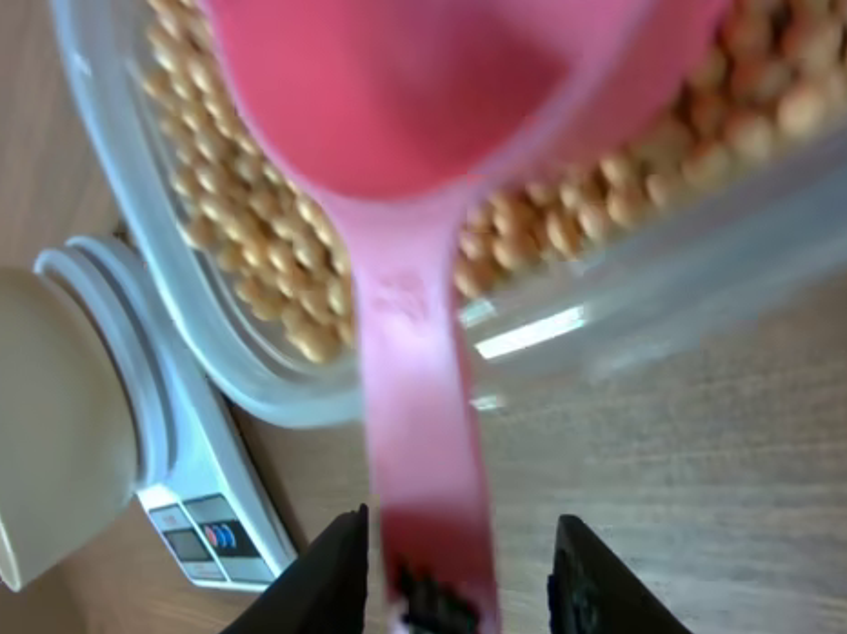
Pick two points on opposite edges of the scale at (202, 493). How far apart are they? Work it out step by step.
Physical size ~ 21.2 cm
Edge pixels: (77, 237), (248, 590)
Size in pixels = sqrt((248 - 77)**2 + (590 - 237)**2) = 392 px
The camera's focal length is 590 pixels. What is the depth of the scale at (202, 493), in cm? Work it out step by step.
Depth = focal length * physical size / size in pixels = 590 * 21.2 / 392 = 31.9 cm
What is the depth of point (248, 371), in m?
0.121
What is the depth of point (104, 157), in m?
0.128
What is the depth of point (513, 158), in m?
0.066
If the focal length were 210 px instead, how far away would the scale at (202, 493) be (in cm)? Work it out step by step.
Depth = focal length * physical size / size in pixels = 210 * 21.2 / 392 = 11.4 cm
